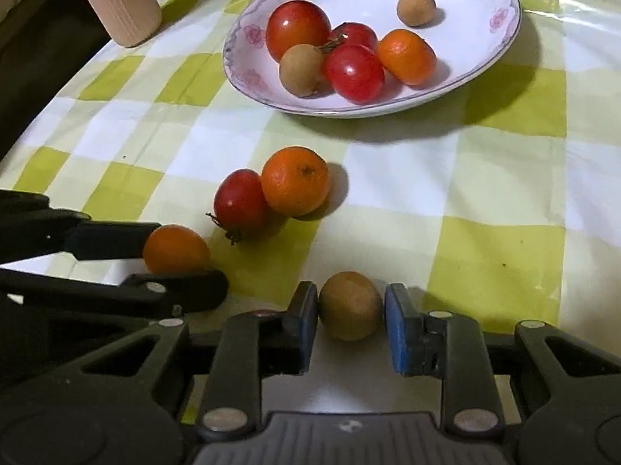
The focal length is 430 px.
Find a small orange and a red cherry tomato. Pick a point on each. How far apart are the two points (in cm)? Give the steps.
Small orange: at (296, 175), depth ≈ 19.4 cm
Red cherry tomato: at (296, 23), depth ≈ 23.8 cm
Difference across the image ≈ 9.4 cm
Depth difference = 23.8 - 19.4 = 4.4 cm
Straight-line distance = sqrt(difference across the image^2 + depth difference^2) = sqrt(9.4^2 + 4.4^2) = 10.4 cm
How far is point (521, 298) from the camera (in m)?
0.159
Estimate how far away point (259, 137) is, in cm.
24.7
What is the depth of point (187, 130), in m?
0.268
